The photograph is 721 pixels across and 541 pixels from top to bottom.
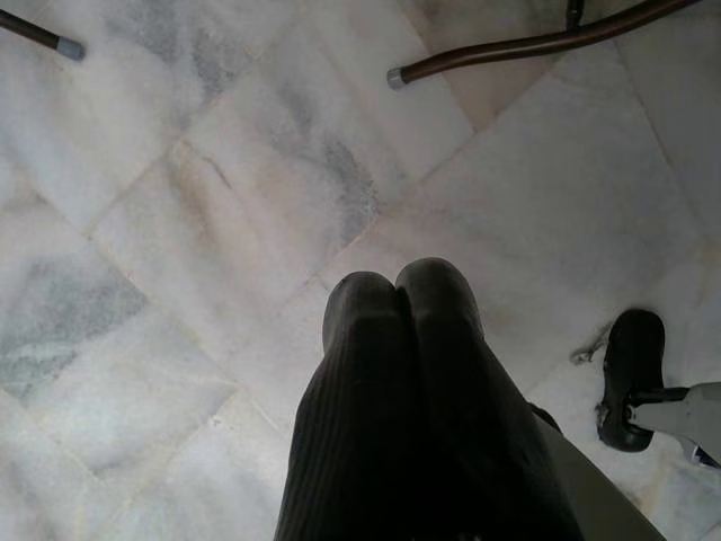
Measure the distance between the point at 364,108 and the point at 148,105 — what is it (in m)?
0.320

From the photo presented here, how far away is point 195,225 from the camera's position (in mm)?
660

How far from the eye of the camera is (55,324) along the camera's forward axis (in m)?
0.669

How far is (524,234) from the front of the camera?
2.119ft

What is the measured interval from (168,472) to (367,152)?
553 mm

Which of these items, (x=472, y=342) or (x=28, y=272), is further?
(x=28, y=272)

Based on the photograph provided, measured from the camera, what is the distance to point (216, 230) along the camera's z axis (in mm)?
659

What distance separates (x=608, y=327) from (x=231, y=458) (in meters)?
0.575

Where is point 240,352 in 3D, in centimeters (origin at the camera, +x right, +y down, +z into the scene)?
(-18.1, 11.9, 65.9)

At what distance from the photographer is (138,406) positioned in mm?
666

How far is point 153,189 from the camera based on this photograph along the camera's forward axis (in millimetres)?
662

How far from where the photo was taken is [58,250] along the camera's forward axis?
667mm

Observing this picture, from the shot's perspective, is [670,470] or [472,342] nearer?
[472,342]

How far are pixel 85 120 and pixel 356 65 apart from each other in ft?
1.350

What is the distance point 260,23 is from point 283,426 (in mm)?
588

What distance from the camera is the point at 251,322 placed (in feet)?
2.159

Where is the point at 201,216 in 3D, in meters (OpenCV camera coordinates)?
(-0.239, -0.077, 0.659)

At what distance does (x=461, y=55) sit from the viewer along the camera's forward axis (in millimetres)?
581

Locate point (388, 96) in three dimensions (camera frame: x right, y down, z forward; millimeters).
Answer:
(33, -250, 652)

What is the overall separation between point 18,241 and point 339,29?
0.567 meters
